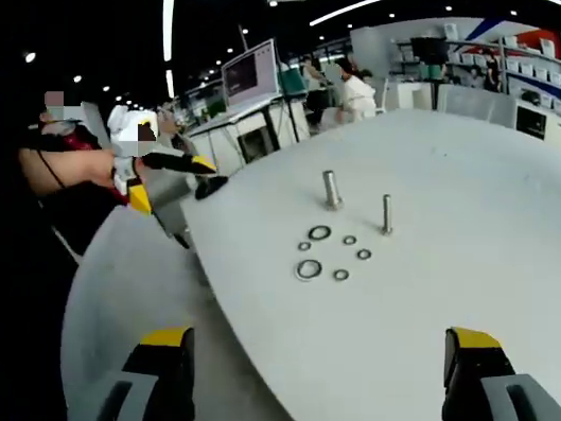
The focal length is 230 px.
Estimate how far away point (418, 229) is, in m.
0.29
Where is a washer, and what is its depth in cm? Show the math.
Pixel: (309, 269)
Opposite edges: (295, 270), (321, 270)
Size in the image = 321 - 295 = 26 px
Real size ~ 3.5 cm
Distance = focal length * real size / size in the image = 230 * 3.5 / 26 = 31.0 cm
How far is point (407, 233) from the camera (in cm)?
29.3
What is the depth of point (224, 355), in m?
0.22
